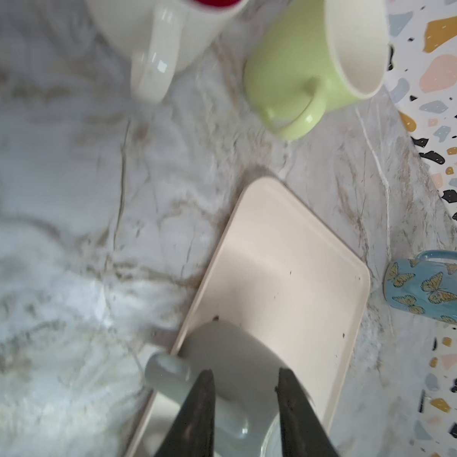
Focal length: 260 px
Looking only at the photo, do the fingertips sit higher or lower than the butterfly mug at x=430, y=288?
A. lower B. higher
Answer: A.
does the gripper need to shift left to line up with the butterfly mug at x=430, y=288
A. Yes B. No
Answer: B.
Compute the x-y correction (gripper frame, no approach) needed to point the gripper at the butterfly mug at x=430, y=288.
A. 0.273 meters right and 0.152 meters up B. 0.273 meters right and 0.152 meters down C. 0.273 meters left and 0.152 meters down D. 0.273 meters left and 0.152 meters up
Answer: B.
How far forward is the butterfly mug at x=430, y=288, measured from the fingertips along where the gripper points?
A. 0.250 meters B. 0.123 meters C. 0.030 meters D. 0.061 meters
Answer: A.
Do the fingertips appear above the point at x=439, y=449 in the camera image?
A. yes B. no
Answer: A.
